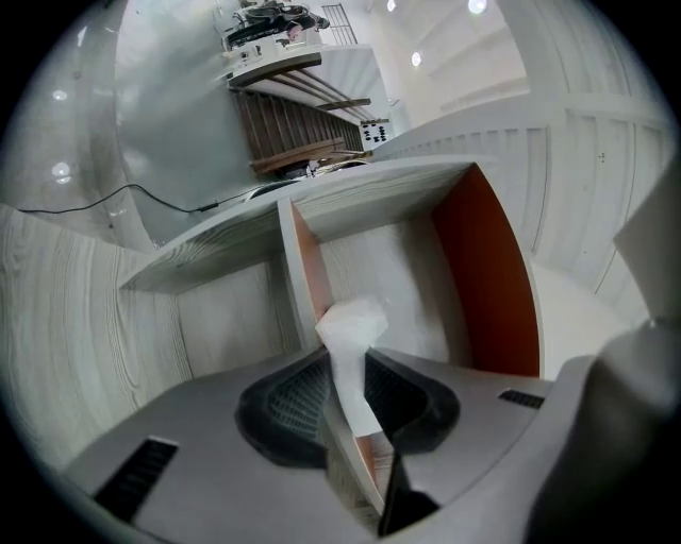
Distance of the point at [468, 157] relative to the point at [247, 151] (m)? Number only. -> 1.986
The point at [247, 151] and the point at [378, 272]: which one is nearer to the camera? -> point at [378, 272]
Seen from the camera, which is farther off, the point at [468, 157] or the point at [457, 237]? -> point at [457, 237]
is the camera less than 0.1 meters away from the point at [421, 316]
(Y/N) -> N
